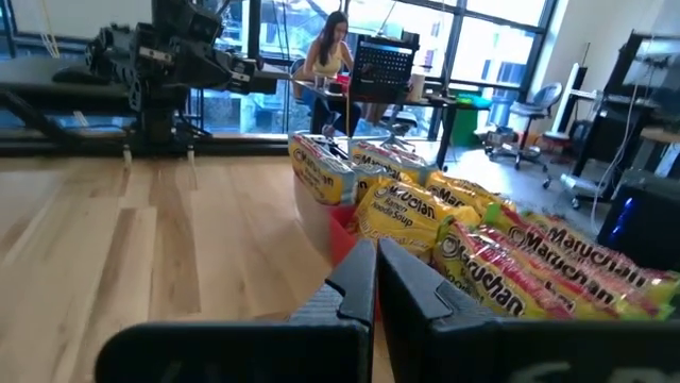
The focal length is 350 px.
**Question:** i need the depth for point x=525, y=109
Use meters. A rough figure will do. Use a full sentence.
**Answer:** The picture puts point x=525, y=109 at a depth of 4.45 metres.

**Question:** Order point x=379, y=189 and point x=400, y=340 by distance to the camera: which is closest? Use a full sentence.
**Answer:** In this photo, of point x=379, y=189 and point x=400, y=340, the one closer to the camera is point x=400, y=340.

**Question:** How much distance separates the camera from point x=84, y=336 (meters)? A rough figure will do. Use a full sentence.
**Answer:** Seen from the camera, point x=84, y=336 lies at a depth of 0.27 metres.

